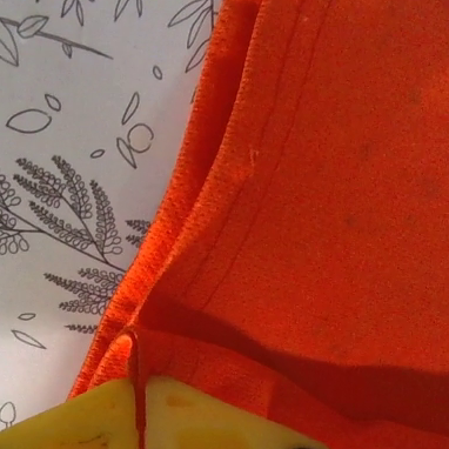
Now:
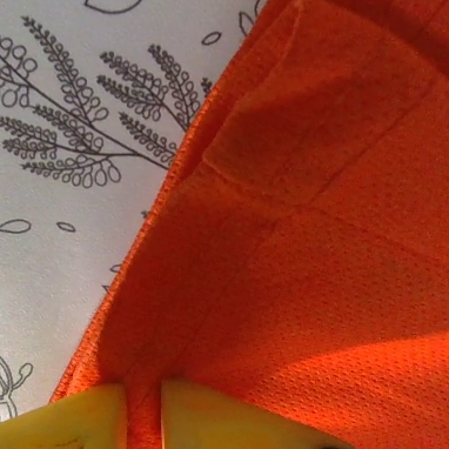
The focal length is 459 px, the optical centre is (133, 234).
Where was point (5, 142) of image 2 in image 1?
out of view
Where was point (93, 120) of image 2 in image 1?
[9, 205]
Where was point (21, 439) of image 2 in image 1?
on the gripper
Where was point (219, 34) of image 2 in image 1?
[102, 151]
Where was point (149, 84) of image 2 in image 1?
[52, 182]
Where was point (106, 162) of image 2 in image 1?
[18, 236]
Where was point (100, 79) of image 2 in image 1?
[15, 176]
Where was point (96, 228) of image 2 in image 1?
[8, 285]
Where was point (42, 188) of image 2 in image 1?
out of view
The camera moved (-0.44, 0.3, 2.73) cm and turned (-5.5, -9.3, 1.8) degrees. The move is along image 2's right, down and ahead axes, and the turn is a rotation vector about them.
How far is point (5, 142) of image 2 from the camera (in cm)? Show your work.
Same point in image 1: out of view, so can't triangulate
Estimated depth ≈ 7.4 cm
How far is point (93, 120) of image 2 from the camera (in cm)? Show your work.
Same point in image 1: (9, 205)
Lens distortion: small
Without the rotation = (9, 205) rotated by (5.5, 9.3, -1.8) degrees = (84, 165)
Parallax in y = 165 − 120 = 45 px
Pixels from centre = 165 − 234 = -69 px
Depth = (focal length × move down − pixels from centre × move ahead) ÷ parallax = (459 × 0.3 − (-69) × 2.73) ÷ 45 = (137.7 − (-188.37)) ÷ 45 = 326.07 ÷ 45 = 7.2 cm
